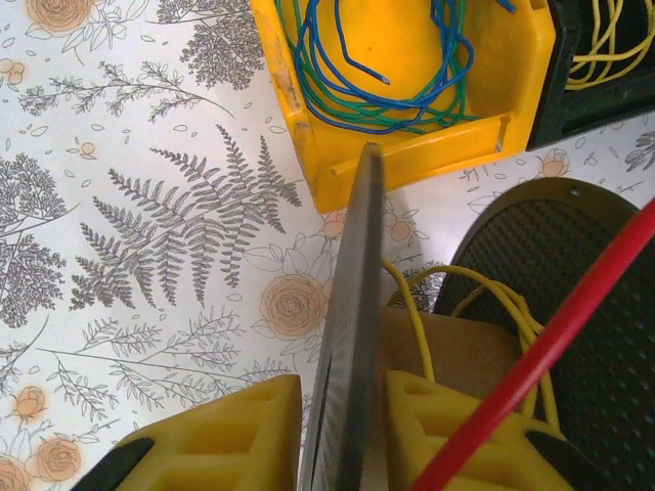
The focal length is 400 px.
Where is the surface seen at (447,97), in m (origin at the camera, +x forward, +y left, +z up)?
(0.242, -0.071, 0.091)

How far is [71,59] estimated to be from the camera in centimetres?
24.5

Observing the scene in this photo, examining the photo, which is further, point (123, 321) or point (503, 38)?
point (123, 321)

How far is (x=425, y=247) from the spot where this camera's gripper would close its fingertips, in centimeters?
16.7

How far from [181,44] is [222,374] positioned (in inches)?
8.15

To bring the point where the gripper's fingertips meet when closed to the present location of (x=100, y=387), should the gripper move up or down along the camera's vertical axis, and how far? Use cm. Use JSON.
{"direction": "down", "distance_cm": 5.4}

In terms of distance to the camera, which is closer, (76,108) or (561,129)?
(561,129)

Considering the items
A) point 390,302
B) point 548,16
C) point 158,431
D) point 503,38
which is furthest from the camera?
point 390,302

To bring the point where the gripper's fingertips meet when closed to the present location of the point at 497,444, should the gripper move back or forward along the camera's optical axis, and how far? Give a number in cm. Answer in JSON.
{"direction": "back", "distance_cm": 3.2}

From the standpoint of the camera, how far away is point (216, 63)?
246mm

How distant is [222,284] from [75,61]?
6.55 inches

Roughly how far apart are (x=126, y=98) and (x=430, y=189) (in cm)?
19.7

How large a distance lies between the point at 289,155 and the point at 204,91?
0.07 m

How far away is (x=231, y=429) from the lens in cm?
7.1

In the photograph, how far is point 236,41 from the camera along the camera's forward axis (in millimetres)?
246

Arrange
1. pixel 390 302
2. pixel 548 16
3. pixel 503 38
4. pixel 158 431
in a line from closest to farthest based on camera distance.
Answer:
1. pixel 158 431
2. pixel 548 16
3. pixel 503 38
4. pixel 390 302

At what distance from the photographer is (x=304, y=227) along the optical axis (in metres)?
0.25

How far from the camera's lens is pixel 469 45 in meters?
0.22

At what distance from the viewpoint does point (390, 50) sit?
242 millimetres

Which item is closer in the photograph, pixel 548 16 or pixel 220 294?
pixel 548 16

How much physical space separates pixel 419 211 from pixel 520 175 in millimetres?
67

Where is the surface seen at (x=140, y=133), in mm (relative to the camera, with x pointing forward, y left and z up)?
(246, 118, 70)

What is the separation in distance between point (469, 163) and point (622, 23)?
0.439 ft

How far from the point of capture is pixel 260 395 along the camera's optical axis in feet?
0.26

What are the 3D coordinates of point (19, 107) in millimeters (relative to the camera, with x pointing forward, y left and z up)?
(245, 193, 86)

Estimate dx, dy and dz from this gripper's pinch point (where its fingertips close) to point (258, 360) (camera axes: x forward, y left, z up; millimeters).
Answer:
(153, 47, -37)

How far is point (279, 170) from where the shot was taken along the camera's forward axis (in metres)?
0.25
